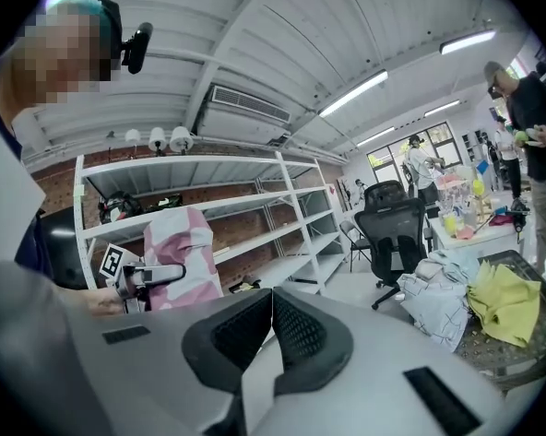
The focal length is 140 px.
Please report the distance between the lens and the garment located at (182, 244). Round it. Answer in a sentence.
The garment located at (182, 244) sits about 0.2 meters away.

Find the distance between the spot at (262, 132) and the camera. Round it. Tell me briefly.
About 2.0 meters from the camera.

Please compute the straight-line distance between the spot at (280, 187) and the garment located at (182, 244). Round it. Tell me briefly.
Roughly 2.3 meters.

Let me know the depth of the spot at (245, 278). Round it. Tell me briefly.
Close to 1.3 meters.

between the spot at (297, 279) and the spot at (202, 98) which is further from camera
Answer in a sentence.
The spot at (297, 279) is farther.

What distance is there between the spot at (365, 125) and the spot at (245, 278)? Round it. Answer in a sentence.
It's about 4.3 meters.

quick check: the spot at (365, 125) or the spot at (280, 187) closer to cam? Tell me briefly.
The spot at (280, 187), I think.

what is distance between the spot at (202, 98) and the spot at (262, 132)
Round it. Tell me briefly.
Roughly 1.0 meters.

